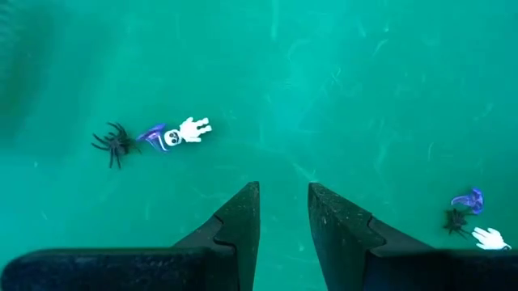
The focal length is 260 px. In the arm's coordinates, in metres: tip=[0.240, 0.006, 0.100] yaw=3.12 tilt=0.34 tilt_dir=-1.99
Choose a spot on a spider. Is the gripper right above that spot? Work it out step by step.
Spider: pixel (113, 145)
Going straight down, the gripper lands at: (256, 166)
Gap right in the picture ≈ -0.109 m
Gap up in the picture ≈ 0.019 m
Picture right, in the arm's axes = (cos(yaw), sin(yaw)) = (cos(3.12), sin(3.12)) = (-1.000, 0.022)
Picture up, in the arm's axes = (-sin(yaw), cos(yaw)) = (-0.022, -1.000)
Move = gap right × picture right + gap up × picture up = -0.109 × (-1.000, 0.022) + 0.019 × (-0.022, -1.000) = (0.109, -0.021) m
Target = tip + move = (0.240, 0.006) + (0.109, -0.021) = (0.349, -0.015) m
Distance to move = √(0.109² + (-0.021)²) = 0.111 m
Lined up (within 0.02 m)? 0.111 ≥ 0.02, so no
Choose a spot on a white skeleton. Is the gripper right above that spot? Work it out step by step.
White skeleton: pixel (188, 132)
Going straight down, the gripper lands at: (256, 166)
Gap right in the picture ≈ -0.053 m
Gap up in the picture ≈ 0.028 m
Picture right, in the arm's axes = (cos(yaw), sin(yaw)) = (cos(3.12), sin(3.12)) = (-1.000, 0.022)
Picture up, in the arm's axes = (-sin(yaw), cos(yaw)) = (-0.022, -1.000)
Move = gap right × picture right + gap up × picture up = -0.053 × (-1.000, 0.022) + 0.028 × (-0.022, -1.000) = (0.052, -0.029) m
Target = tip + move = (0.240, 0.006) + (0.052, -0.029) = (0.292, -0.023) m
Distance to move = √(0.052² + (-0.029)²) = 0.060 m
Lined up (within 0.02 m)? 0.060 ≥ 0.02, so no
